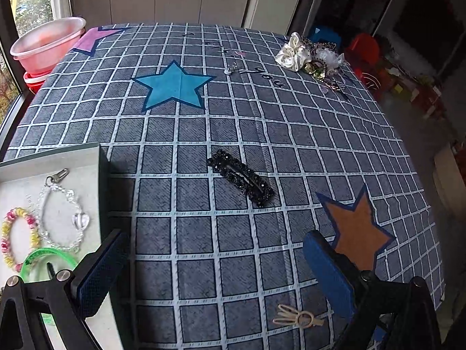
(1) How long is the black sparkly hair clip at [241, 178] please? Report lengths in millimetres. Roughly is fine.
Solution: 81
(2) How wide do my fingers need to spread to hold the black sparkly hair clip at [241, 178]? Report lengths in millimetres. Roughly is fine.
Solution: 26
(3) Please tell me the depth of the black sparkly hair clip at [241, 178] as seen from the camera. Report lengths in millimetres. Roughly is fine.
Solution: 223
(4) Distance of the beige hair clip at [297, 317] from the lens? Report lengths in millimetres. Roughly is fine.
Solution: 155
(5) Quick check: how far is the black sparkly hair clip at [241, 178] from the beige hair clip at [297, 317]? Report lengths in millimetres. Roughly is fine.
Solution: 159
